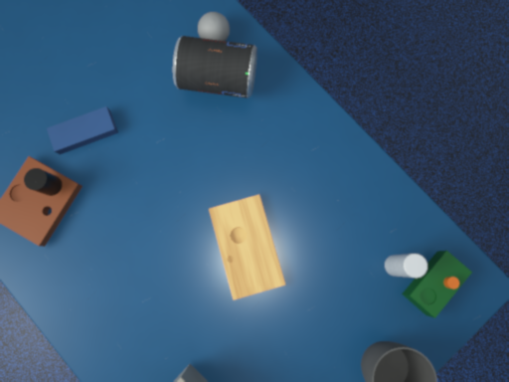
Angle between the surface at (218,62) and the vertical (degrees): 77
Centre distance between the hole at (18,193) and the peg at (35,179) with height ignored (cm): 4.8
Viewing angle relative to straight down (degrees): 10
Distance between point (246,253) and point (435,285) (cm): 25.8
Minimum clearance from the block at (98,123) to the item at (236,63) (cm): 10.5
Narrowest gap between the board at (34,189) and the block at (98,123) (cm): 2.3
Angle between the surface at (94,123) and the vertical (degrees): 90
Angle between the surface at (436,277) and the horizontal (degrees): 0
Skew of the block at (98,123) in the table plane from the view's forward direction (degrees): 68
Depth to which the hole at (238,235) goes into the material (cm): 0.6
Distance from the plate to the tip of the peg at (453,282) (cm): 1.1
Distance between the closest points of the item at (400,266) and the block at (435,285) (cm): 1.7
